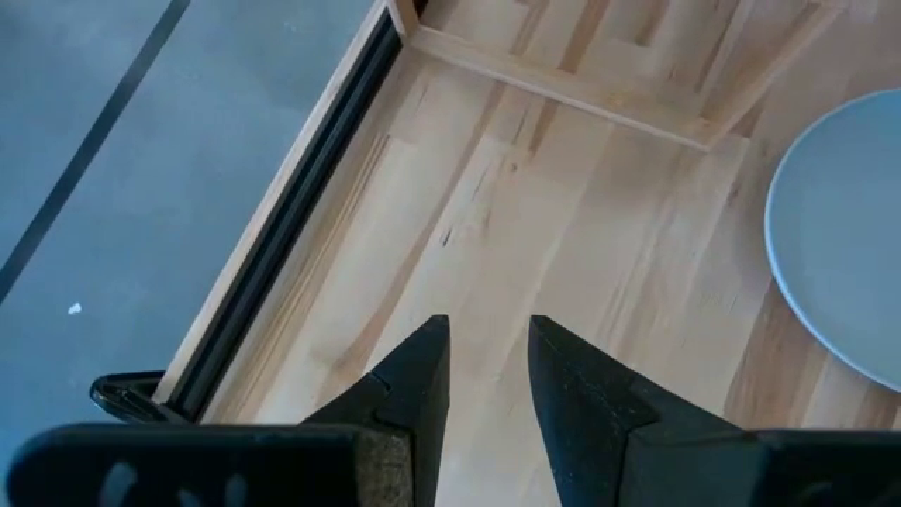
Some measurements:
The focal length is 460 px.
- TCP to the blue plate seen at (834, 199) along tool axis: 19.9 cm.
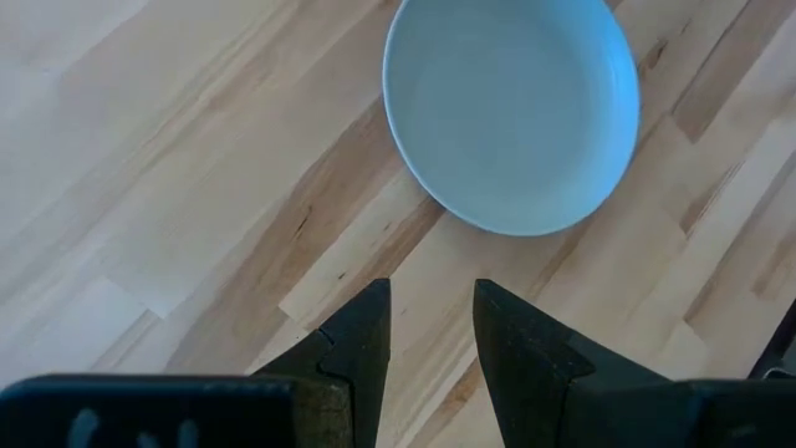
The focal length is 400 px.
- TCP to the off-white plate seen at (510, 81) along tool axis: 22.2 cm.
